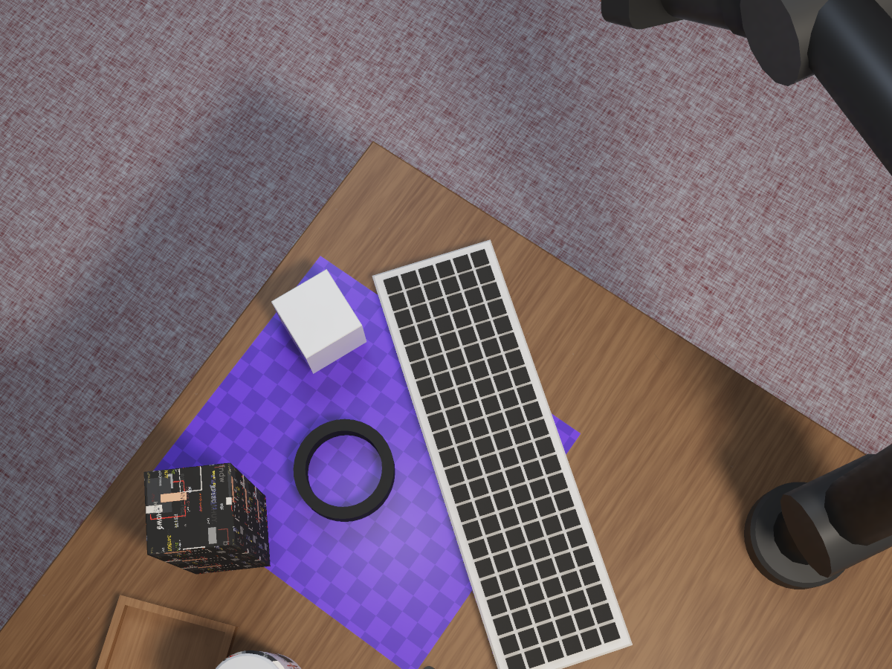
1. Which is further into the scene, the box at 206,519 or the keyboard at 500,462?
The keyboard
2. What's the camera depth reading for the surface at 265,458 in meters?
1.2 m
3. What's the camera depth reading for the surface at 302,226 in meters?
2.0 m
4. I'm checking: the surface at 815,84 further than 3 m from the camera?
No
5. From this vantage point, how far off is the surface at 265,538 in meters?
1.2 m
